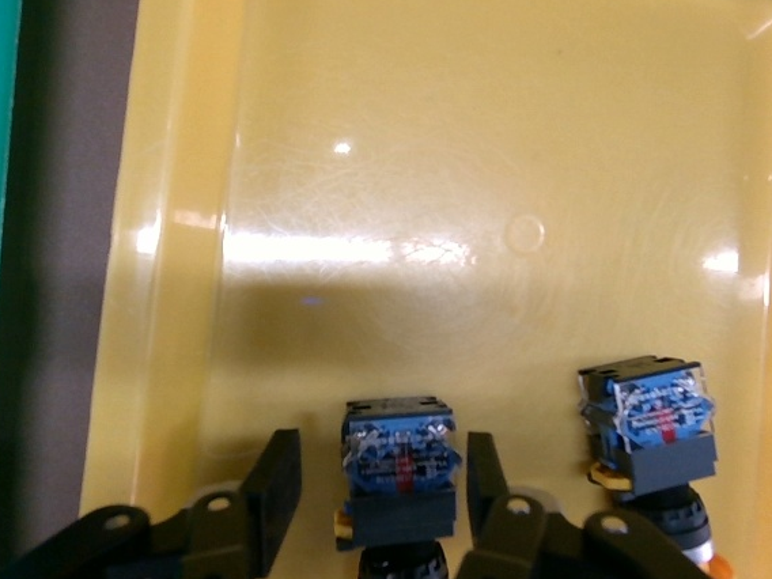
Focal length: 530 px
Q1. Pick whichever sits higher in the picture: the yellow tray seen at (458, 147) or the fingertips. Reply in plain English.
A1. In the picture, the yellow tray seen at (458, 147) appears higher than the fingertips.

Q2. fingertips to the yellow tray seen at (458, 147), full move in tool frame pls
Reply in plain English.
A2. For the tool tip to get to the yellow tray seen at (458, 147), move it 2.5cm to the right, 10.1cm up and 4.2cm forward.

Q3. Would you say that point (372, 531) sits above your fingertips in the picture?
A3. No.

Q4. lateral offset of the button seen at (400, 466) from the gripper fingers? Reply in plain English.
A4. The lateral offset of the button seen at (400, 466) from the gripper fingertips is 0.4cm to the right.

